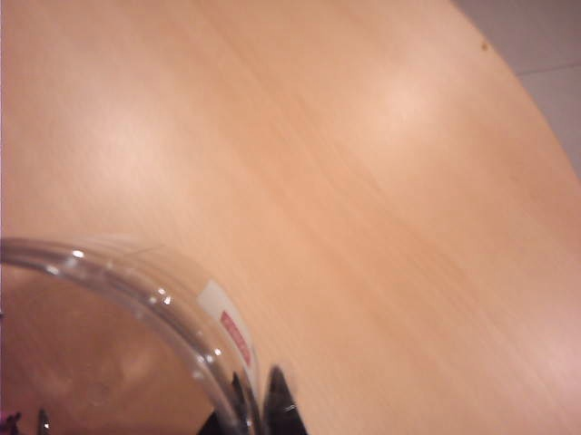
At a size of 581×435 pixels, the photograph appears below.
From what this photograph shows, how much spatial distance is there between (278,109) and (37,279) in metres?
0.163

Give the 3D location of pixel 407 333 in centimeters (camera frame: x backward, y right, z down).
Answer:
(-21.4, 5.7, 6.1)

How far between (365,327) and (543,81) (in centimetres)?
175.4

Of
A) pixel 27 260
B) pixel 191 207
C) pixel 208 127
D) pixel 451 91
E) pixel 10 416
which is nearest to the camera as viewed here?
pixel 10 416

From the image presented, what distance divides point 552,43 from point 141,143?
2007 mm

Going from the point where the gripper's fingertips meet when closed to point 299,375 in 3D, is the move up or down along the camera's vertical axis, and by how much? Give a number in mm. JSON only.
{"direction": "down", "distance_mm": 37}

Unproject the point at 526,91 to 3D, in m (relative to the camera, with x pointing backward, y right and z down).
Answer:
(-0.331, 0.184, -0.099)

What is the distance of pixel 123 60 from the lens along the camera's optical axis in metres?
0.254

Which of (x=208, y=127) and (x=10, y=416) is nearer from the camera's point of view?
(x=10, y=416)

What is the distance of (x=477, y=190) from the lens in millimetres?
270

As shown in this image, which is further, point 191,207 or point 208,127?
point 208,127

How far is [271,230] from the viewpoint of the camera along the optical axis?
0.224 m

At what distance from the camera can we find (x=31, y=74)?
23.5cm

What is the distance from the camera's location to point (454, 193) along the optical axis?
26.5cm

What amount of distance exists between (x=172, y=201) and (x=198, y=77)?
0.091m

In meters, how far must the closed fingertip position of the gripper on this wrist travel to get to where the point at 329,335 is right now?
0.113

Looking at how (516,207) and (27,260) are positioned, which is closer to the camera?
(27,260)

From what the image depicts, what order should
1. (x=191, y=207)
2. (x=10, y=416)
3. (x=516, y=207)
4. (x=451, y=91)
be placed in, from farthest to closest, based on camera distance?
(x=451, y=91) > (x=516, y=207) > (x=191, y=207) > (x=10, y=416)

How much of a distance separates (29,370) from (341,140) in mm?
202

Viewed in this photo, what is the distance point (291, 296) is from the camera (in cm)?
20.9

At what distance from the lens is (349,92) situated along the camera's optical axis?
286 mm

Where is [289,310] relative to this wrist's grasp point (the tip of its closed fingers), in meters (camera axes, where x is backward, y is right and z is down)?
(-0.110, 0.006, 0.010)

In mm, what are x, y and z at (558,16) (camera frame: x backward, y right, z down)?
(-1842, 1177, -894)

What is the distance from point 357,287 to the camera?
219 mm

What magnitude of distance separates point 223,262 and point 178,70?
13.1 centimetres

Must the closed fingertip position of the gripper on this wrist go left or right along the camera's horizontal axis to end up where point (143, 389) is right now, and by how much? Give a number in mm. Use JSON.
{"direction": "left", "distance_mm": 53}

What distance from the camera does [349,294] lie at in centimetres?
21.7
